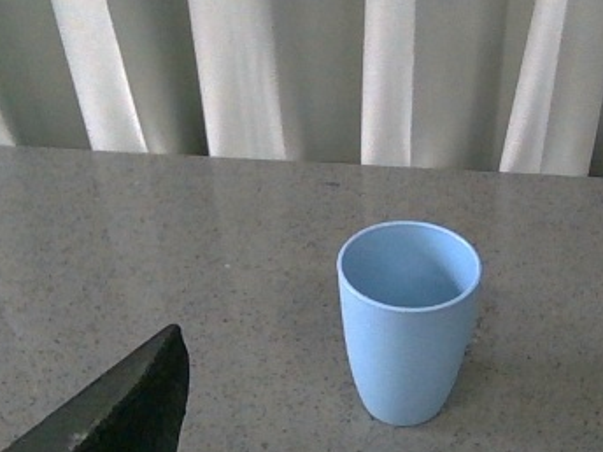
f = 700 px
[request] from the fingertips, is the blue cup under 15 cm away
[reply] no
